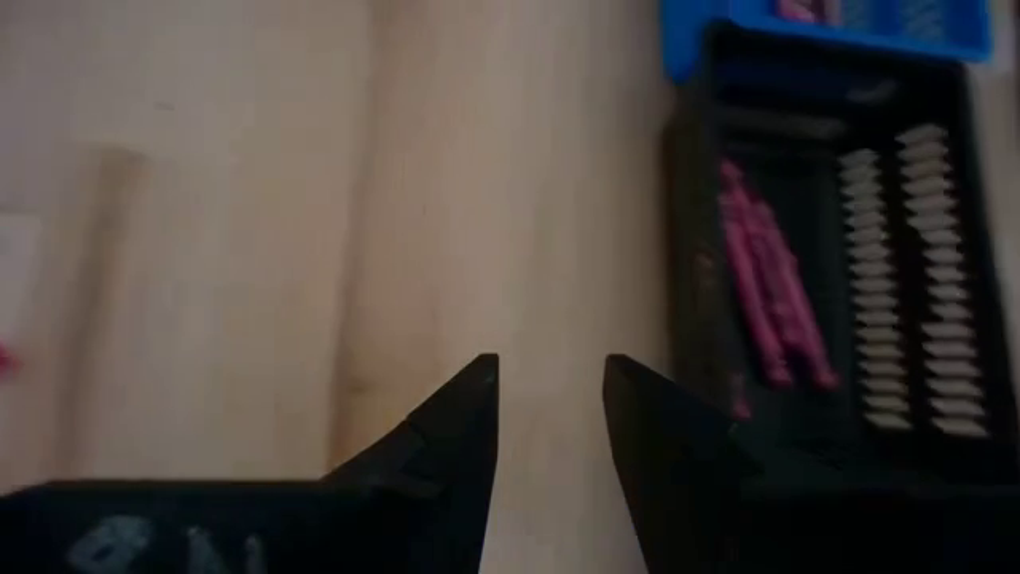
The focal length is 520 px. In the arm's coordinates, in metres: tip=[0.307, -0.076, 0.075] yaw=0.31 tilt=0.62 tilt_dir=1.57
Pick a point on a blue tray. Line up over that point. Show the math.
Blue tray: at (936, 29)
Going straight down, the gripper lands at: (494, 396)
Offset right in the picture: about 0.168 m
Offset up in the picture: about 0.142 m
Picture right, in the arm's axes = (cos(yaw), sin(yaw)) = (cos(0.31), sin(0.31)) = (0.952, 0.305)
Picture up, in the arm's axes = (-sin(yaw), cos(yaw)) = (-0.305, 0.952)
Move = offset right * picture right + offset up * picture up = 0.168 * (0.952, 0.305) + 0.142 * (-0.305, 0.952) = (0.117, 0.186) m
Target = tip + move = (0.307, -0.076) + (0.117, 0.186) = (0.424, 0.110) m
Distance to move = sqrt(0.117^2 + 0.186^2) = 0.220 m
Lined up before moving (within 0.02 m)? 0.220 >= 0.02, so no
